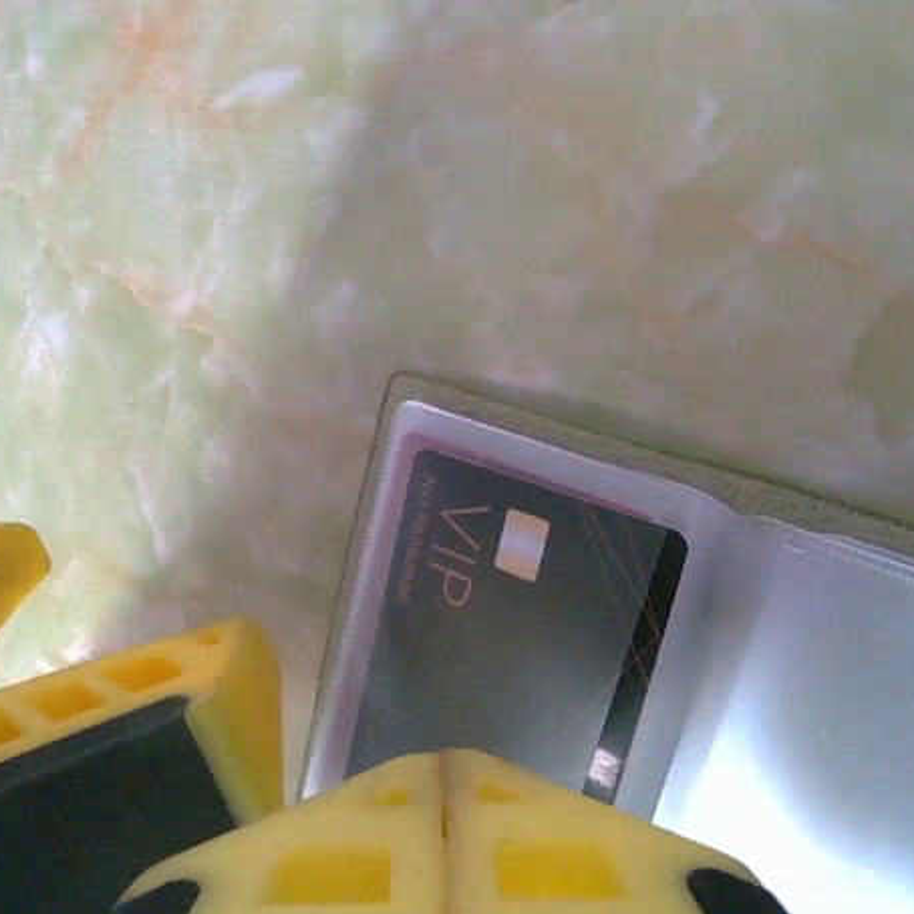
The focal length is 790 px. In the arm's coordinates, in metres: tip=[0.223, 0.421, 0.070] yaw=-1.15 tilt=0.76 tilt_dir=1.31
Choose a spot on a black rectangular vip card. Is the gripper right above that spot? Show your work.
Black rectangular vip card: at (528, 598)
Spot straight below the gripper: (598, 709)
Offset right in the picture ≈ -0.013 m
Offset up in the picture ≈ 0.018 m
Picture right, in the arm's axes = (cos(yaw), sin(yaw)) = (cos(-1.15), sin(-1.15)) = (0.408, -0.913)
Picture up, in the arm's axes = (-sin(yaw), cos(yaw)) = (0.913, 0.408)
Move = offset right * picture right + offset up * picture up = -0.013 * (0.408, -0.913) + 0.018 * (0.913, 0.408) = (0.011, 0.019) m
Target = tip + move = (0.223, 0.421) + (0.011, 0.019) = (0.234, 0.440) m
Length of the move = sqrt(0.011^2 + 0.019^2) = 0.022 m
Lined up (within 0.02 m)? 0.022 >= 0.02, so no
